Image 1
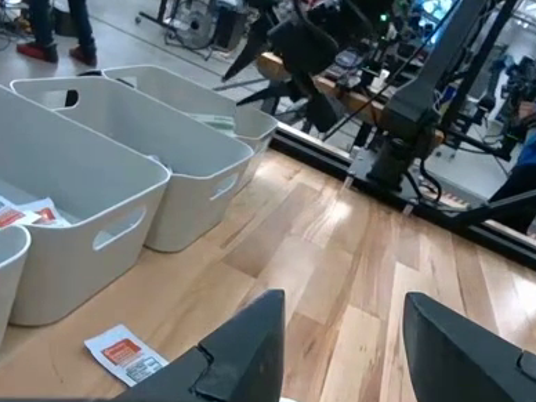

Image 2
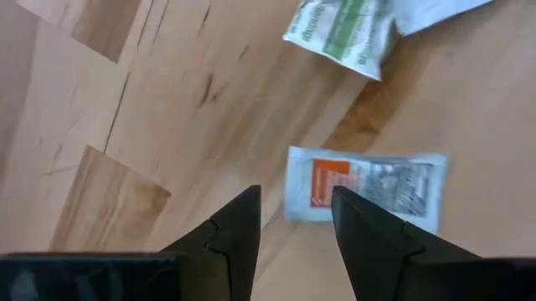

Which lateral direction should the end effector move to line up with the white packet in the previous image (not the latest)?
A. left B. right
A
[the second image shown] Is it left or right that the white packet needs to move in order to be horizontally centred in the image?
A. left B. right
A
